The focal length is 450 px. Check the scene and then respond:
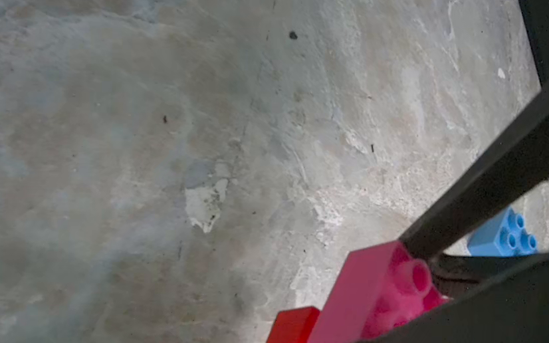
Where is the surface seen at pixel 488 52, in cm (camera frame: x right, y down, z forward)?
(14.9, -7.7, 30.6)

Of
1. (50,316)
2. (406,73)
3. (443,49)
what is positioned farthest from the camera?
(443,49)

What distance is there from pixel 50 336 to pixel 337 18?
0.597ft

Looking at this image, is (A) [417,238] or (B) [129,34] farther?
(B) [129,34]

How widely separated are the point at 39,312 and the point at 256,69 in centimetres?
12.0

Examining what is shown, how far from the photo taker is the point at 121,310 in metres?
0.154

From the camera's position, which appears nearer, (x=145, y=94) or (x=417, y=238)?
(x=417, y=238)

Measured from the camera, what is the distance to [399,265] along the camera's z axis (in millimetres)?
110

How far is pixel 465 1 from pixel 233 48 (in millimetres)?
186

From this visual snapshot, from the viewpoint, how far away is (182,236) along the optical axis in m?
0.171

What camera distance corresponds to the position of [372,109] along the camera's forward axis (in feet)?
0.770

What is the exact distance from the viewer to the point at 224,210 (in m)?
0.181

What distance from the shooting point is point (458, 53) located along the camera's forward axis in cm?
28.6

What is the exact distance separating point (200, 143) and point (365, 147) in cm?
8.4

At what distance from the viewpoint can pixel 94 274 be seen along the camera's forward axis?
154 mm

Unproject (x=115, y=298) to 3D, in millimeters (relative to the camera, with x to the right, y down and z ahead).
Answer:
(-51, 40, 154)

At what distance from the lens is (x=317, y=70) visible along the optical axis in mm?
224

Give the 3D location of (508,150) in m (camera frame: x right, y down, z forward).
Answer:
(0.052, -0.005, 0.095)

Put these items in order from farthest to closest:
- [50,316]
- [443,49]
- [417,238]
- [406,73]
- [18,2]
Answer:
[443,49] > [406,73] > [18,2] > [50,316] > [417,238]

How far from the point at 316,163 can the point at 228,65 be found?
5.2 centimetres

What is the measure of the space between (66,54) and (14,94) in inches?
0.83

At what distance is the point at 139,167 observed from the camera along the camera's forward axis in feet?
0.562

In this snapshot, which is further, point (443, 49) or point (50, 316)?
point (443, 49)
